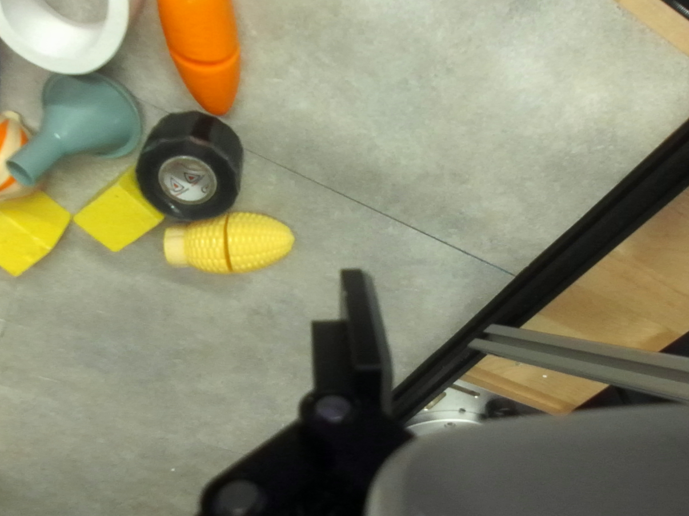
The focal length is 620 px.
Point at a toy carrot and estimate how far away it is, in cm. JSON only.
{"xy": [203, 11], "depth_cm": 27.3}
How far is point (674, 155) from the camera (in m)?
0.334
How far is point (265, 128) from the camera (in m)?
0.345
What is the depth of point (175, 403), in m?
0.528
